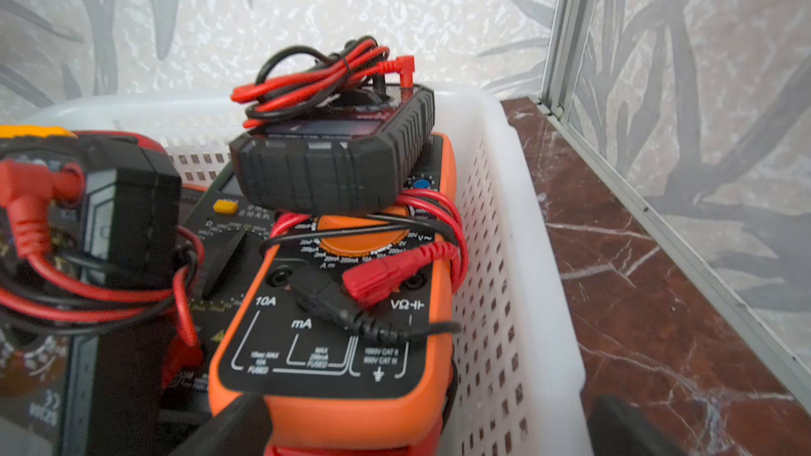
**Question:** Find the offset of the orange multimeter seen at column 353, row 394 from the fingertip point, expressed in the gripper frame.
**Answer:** Left: 0.020 m / up: 0.005 m / back: 0.000 m.

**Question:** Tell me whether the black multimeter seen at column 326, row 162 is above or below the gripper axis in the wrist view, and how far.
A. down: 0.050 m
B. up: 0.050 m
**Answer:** B.

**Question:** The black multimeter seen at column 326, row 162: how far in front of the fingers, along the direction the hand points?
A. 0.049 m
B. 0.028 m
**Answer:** A.

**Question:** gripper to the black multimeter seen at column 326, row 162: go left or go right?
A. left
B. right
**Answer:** A.

